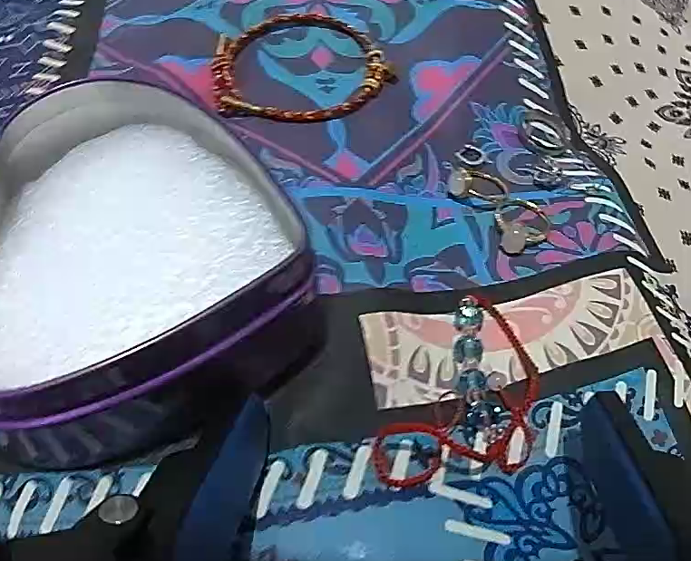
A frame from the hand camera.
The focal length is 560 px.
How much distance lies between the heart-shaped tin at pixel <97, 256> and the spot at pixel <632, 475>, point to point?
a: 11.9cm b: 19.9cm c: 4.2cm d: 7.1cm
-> a
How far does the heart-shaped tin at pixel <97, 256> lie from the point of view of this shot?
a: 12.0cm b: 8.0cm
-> a
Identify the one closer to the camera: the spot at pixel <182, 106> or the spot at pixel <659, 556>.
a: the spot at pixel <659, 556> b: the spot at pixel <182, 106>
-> a
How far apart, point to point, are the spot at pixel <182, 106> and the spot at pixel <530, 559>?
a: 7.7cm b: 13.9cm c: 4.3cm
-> b
